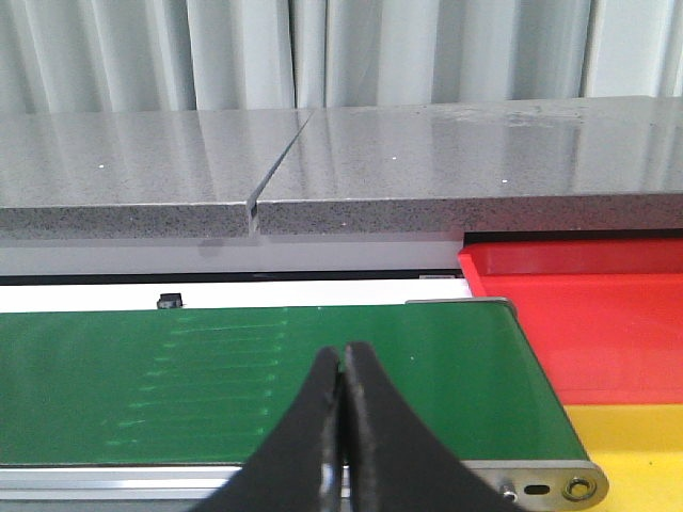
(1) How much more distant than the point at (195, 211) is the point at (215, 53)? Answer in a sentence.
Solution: The extra depth of the point at (215, 53) over the point at (195, 211) is 56.2 centimetres.
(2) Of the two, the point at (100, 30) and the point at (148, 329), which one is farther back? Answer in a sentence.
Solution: In this photo, of the point at (100, 30) and the point at (148, 329), the more distant one is the point at (100, 30).
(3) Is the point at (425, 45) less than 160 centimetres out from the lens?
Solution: Yes.
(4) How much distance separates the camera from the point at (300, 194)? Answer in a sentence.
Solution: Relative to the camera, the point at (300, 194) sits at a depth of 55.2 centimetres.
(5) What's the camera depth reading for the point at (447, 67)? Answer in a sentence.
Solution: The depth of the point at (447, 67) is 110.8 centimetres.
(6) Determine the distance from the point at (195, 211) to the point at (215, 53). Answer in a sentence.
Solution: Going straight from the point at (195, 211) to the point at (215, 53) covers 67.8 centimetres.
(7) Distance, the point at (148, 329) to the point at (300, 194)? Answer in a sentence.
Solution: Taking depth into account, the point at (148, 329) and the point at (300, 194) are 23.1 centimetres apart.
